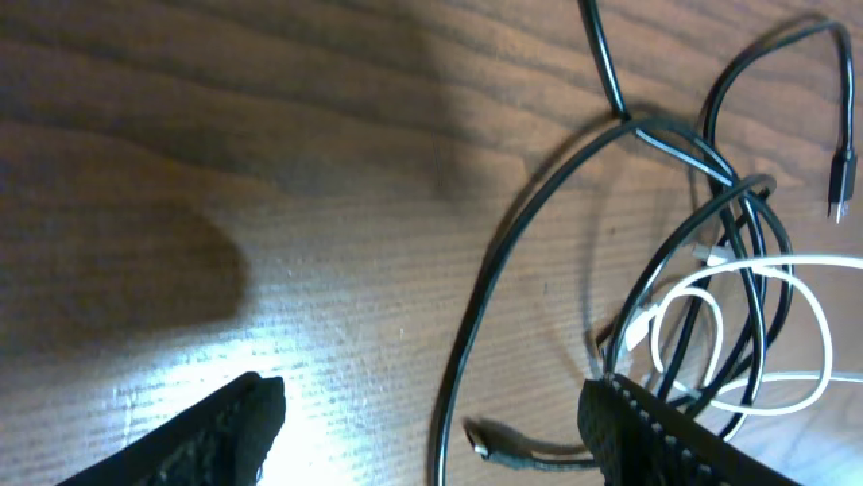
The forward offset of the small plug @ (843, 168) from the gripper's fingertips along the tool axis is 185 mm.
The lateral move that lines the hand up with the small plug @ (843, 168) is 247 mm right.
